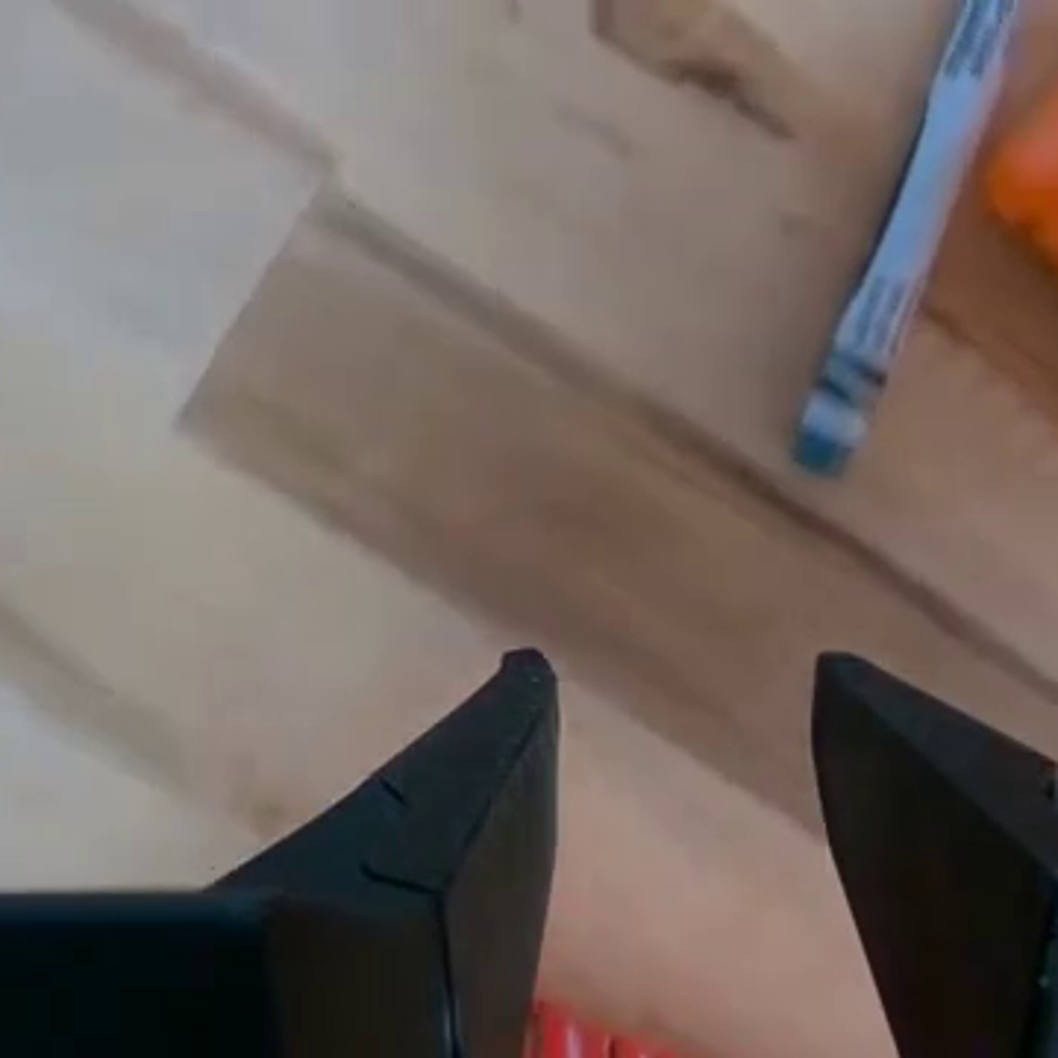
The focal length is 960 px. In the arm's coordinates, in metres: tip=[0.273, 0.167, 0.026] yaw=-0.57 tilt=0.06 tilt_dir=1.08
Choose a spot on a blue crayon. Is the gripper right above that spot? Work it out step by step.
Blue crayon: pixel (909, 239)
Where the gripper would land: (682, 583)
Offset right in the image ≈ 0.028 m
Offset up in the image ≈ 0.049 m
Image right, in the arm's axes = (cos(yaw), sin(yaw)) = (cos(-0.57), sin(-0.57)) = (0.842, -0.540)
Image up, in the arm's axes = (-sin(yaw), cos(yaw)) = (0.540, 0.842)
Move = offset right × image right + offset up × image up = 0.028 × (0.842, -0.540) + 0.049 × (0.540, 0.842) = (0.050, 0.026) m
Target = tip + move = (0.273, 0.167) + (0.050, 0.026) = (0.323, 0.193) m
Distance to move = √(0.050² + 0.026²) = 0.056 m
Lined up (within 0.02 m)? 0.056 ≥ 0.02, so no
